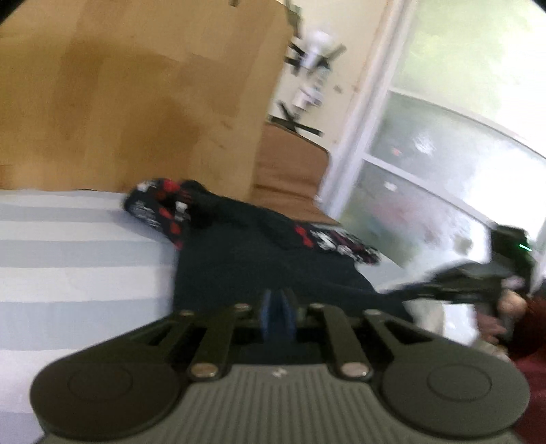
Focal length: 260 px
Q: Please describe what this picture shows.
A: The picture shows a dark cloth item with patterned parts lying on a pale striped surface in front of a brown wooden panel, with a bright window behind, a black gripper in the foreground and a blurry dark device at the right edge.
Q: How far back from the lens is the point at (278,90)?
A: Approx. 58.5 cm
Q: Does the point at (197,50) or the point at (477,162) sit farther from the camera?
A: The point at (477,162)
Q: What distance separates the grey-and-white striped bedcover near (75,245) from the camera?
A: Approx. 28.4 cm
Q: Work out which of the point at (118,342) and the point at (258,200) is closer to the camera.
A: The point at (118,342)
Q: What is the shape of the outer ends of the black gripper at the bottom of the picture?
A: The outer ends of the black gripper are rounded.
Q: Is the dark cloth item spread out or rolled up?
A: The dark cloth item is spread out.
